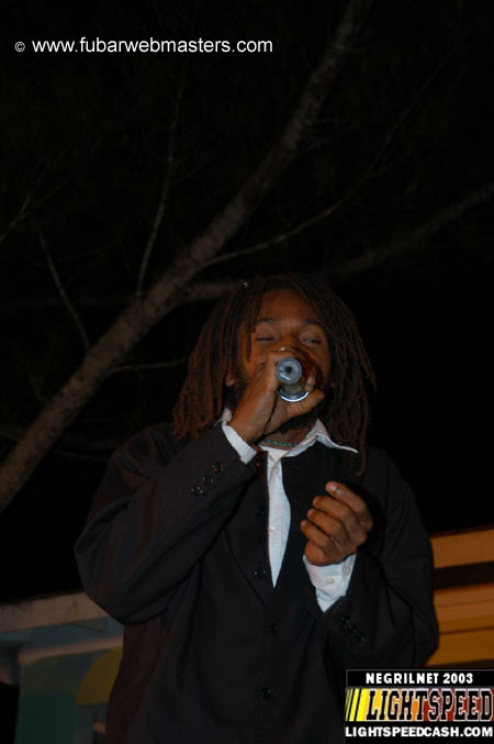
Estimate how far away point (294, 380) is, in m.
2.059
